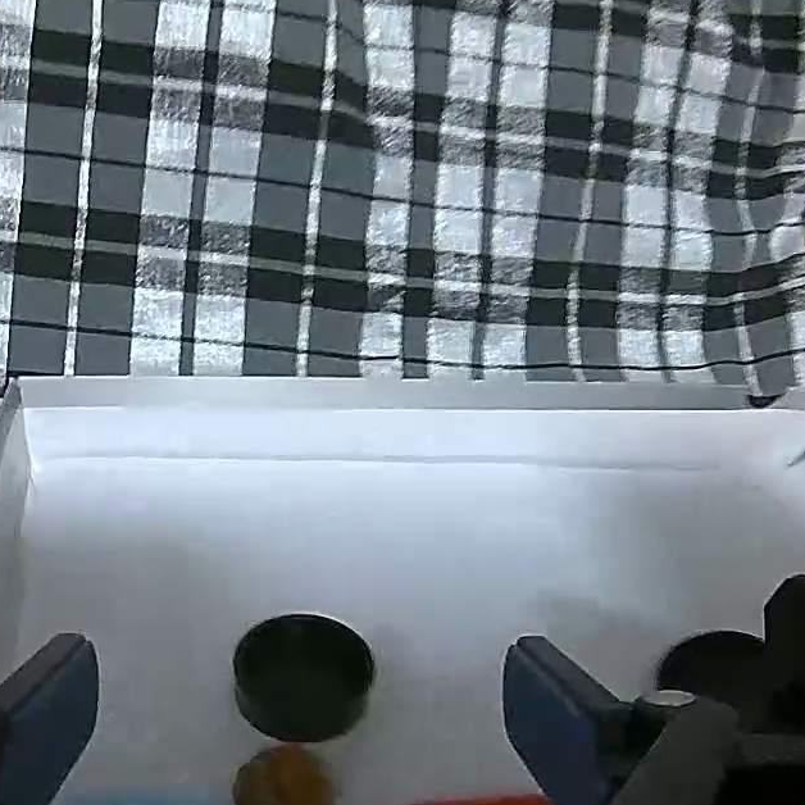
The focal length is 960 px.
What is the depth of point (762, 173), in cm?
38.3
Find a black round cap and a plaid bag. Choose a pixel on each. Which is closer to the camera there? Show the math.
Black round cap: at (300, 669), depth ≈ 22.2 cm
Plaid bag: at (314, 50), depth ≈ 32.5 cm
Comparison: 22.2 < 32.5
Closer to the camera: black round cap
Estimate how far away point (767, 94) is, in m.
0.370
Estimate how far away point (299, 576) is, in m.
0.260
